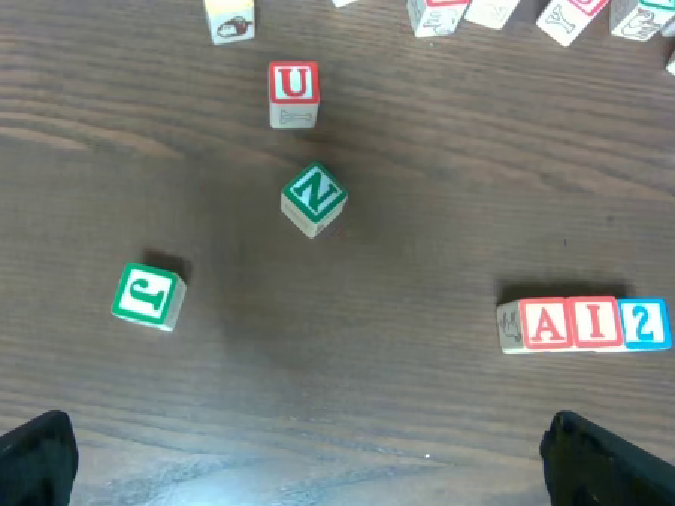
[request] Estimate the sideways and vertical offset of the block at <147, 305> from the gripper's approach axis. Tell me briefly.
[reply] Shift 8.6 cm to the left and 6.2 cm down.
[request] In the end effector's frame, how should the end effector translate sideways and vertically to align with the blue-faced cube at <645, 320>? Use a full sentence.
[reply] Move the gripper 20.0 cm to the right and 7.9 cm down.
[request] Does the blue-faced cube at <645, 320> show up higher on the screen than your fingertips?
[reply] Yes.
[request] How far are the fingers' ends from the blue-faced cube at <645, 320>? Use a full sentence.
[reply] The gap from the gripper tips to the blue-faced cube at <645, 320> is around 27.3 cm.
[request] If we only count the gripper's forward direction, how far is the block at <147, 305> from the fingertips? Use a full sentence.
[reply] The remaining forward travel before the fingers are even with the block at <147, 305> is 15.7 cm.
